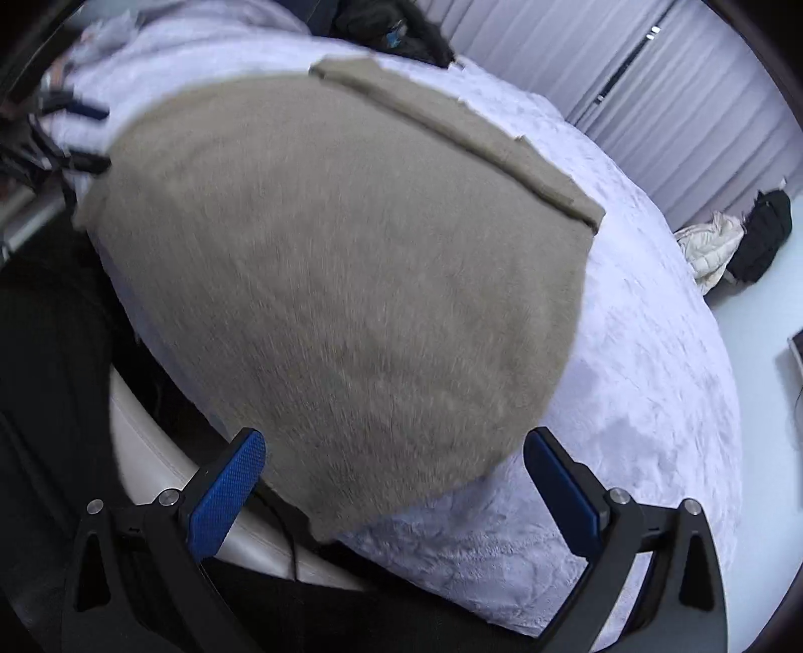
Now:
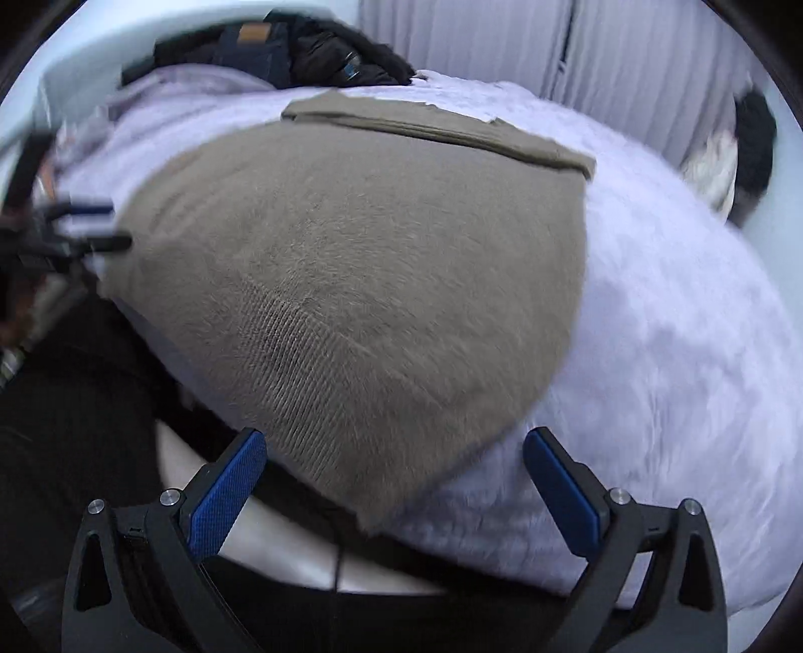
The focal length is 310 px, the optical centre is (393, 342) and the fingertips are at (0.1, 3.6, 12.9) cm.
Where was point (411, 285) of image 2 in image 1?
[410, 324]
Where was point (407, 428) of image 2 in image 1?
[380, 466]
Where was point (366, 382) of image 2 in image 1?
[350, 416]
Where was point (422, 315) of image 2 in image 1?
[416, 362]
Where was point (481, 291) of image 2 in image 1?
[473, 347]
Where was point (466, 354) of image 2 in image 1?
[449, 411]
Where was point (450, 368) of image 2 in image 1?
[431, 422]
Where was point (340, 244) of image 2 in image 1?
[347, 253]
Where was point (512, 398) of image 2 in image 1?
[478, 459]
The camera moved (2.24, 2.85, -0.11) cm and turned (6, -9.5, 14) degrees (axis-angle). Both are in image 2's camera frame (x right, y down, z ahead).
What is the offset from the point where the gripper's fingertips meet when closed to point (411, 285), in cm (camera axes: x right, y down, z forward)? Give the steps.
Match in image 1: (410, 324)
Lens distortion: small
With the camera's turn undone = (410, 324) rotated by (-6, 9.5, -14) degrees = (461, 346)
Disparity in y = 346 - 285 = 61 px
Pixels from centre = 346 - 342 = 4 px
Depth = (focal length × move down - pixels from centre × move ahead) / disparity = (310 × 2.85 - 4 × (-0.11)) / 61 = (883.5 - (-0.44)) / 61 = 883.94 / 61 = 14.5 cm
Right of the camera = (x - centre x) × depth / focal length = (411 - 393) × 14.5 / 310 = 0.8 cm
Down from the camera = (y - centre y) × depth / focal length = (285 - 342) × 14.5 / 310 = -2.7 cm
From the fingertips = (right, down, depth) - fingertips = (0.8, -2.7, 14.5) - (0.1, 3.6, 12.9) = (0.7, -6.3, 1.6) cm
Would closing now pinch that exact spot? no
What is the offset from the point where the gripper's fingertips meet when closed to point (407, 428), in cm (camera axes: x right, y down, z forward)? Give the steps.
Match in image 1: (380, 466)
Lens distortion: too large to triangulate
Depth by eye ≈ 11.7 cm
Right of the camera = (x - centre x) × depth / focal length = (407 - 393) × 11.7 / 310 = 0.5 cm
Down from the camera = (y - centre y) × depth / focal length = (428 - 342) × 11.7 / 310 = 3.2 cm
From the fingertips = (right, down, depth) - fingertips = (0.5, 3.2, 11.7) - (0.1, 3.6, 12.9) = (0.4, -0.4, -1.2) cm
Would closing now pinch that exact spot? yes
